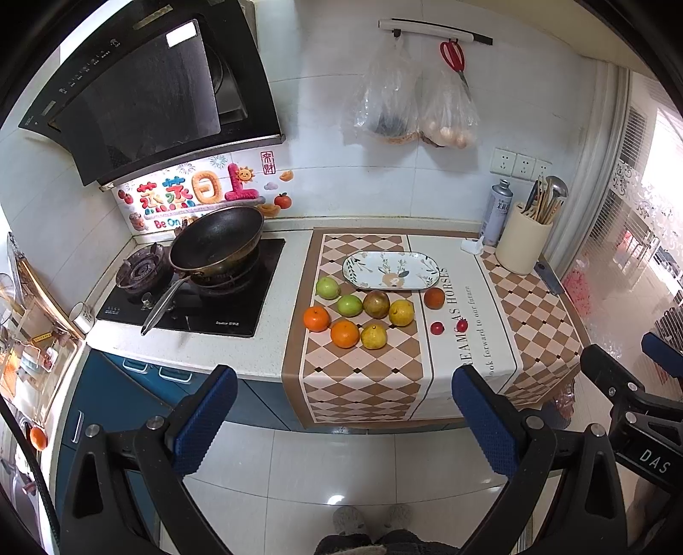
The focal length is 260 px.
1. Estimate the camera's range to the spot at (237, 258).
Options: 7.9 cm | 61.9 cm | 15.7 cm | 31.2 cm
61.9 cm
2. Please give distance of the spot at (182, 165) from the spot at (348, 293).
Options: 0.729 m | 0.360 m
0.729 m
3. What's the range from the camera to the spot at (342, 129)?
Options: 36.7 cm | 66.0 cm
66.0 cm
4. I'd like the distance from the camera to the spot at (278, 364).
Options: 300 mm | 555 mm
555 mm
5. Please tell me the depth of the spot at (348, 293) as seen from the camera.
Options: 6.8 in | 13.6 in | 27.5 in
27.5 in
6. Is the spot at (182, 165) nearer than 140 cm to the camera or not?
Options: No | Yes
Yes
